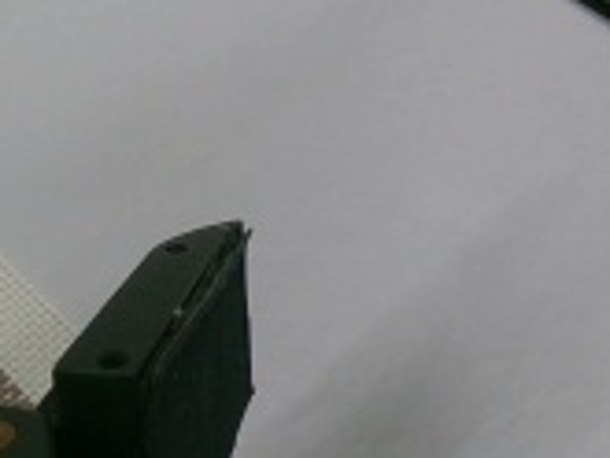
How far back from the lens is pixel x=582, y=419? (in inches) 5.7 inches
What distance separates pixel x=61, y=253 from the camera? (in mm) 167 millimetres
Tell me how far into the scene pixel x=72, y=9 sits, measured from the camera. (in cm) 19.9 centimetres
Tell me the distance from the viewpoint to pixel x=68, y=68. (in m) 0.190 metres
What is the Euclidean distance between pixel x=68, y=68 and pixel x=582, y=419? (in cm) 13.5 centimetres
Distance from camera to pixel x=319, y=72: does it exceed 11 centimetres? yes
